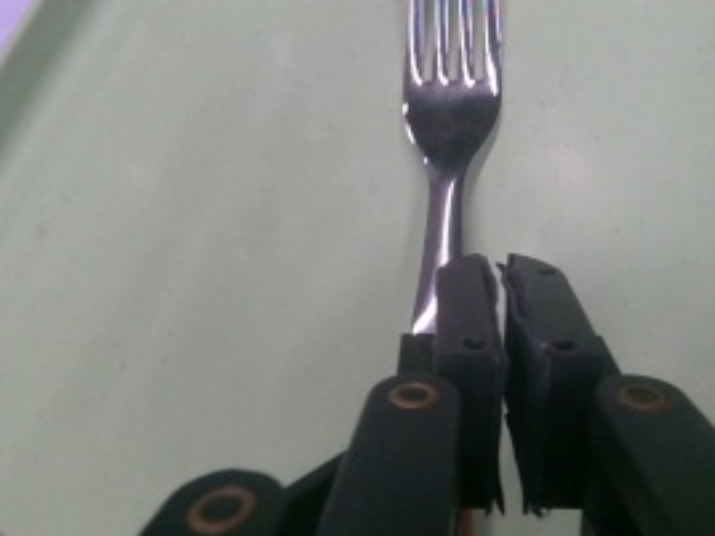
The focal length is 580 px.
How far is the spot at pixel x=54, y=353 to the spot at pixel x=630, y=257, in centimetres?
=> 14.4
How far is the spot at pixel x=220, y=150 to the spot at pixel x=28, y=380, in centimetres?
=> 7.6
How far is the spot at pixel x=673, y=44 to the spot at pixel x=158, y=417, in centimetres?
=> 15.5
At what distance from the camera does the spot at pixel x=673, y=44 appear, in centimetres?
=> 13.3
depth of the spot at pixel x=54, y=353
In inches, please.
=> 6.2
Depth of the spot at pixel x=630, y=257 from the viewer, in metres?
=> 0.126
